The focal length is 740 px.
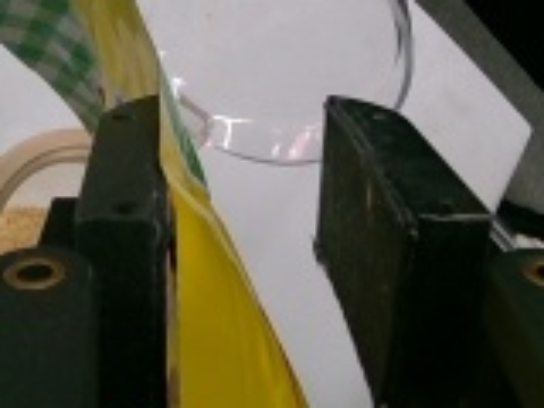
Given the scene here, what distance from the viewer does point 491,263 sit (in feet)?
0.263

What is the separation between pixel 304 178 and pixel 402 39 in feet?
0.650

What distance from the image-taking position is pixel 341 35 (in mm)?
201

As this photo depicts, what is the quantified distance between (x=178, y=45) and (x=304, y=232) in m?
0.179

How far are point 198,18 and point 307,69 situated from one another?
1.36 inches

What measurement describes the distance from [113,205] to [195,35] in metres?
0.143

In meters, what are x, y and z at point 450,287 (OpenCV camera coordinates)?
(0.018, 0.009, 0.082)

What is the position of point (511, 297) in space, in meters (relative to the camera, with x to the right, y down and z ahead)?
(0.022, 0.009, 0.074)

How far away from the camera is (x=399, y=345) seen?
0.276 ft

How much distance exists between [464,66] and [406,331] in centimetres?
43.1

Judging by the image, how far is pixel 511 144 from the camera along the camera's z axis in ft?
1.610

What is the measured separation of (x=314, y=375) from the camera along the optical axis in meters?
0.358

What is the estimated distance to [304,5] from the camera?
0.647ft

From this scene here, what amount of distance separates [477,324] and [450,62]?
0.422 m

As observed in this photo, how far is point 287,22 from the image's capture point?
205 millimetres

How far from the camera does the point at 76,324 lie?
0.065m

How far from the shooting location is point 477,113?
0.481 metres

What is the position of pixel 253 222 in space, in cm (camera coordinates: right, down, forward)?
(-1.0, 0.9, 36.3)
